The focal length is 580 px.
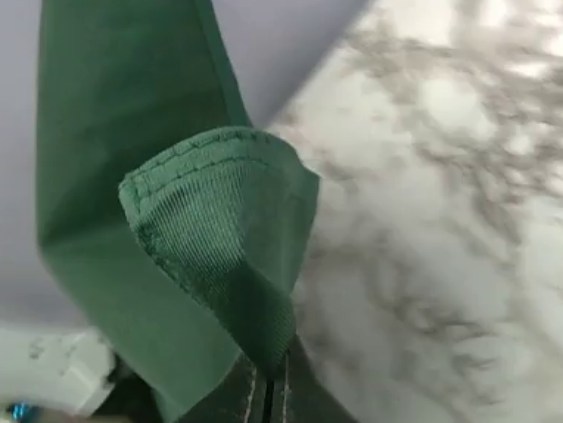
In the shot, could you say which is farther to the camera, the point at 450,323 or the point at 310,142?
the point at 310,142

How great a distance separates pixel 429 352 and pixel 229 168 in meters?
0.418

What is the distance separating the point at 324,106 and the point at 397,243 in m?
0.219

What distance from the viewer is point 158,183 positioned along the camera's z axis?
0.101 m

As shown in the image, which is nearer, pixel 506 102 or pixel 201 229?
pixel 201 229

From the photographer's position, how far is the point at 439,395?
1.495ft

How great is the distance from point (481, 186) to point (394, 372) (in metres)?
0.180

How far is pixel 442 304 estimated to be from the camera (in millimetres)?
486

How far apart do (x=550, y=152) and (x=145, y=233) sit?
450mm

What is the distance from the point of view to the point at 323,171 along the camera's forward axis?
65.0 centimetres

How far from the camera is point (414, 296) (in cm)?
50.9

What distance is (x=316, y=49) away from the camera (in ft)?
2.475

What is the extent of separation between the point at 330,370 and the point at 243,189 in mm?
467

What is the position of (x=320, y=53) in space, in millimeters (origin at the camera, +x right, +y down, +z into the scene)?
(50, -199, 758)

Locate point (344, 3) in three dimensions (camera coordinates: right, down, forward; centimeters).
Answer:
(7.7, -25.2, 73.1)

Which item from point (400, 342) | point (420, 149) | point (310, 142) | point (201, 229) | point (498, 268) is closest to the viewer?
point (201, 229)

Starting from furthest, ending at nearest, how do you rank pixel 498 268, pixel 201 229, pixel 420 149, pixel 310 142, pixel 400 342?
pixel 310 142, pixel 420 149, pixel 400 342, pixel 498 268, pixel 201 229

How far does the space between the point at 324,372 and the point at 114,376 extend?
0.195 meters

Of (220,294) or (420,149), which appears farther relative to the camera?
(420,149)

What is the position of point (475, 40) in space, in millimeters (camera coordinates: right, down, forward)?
(189, -166, 575)

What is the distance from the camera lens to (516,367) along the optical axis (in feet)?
1.388

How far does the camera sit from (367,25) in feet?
2.276

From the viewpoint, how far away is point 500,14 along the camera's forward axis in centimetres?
56.7
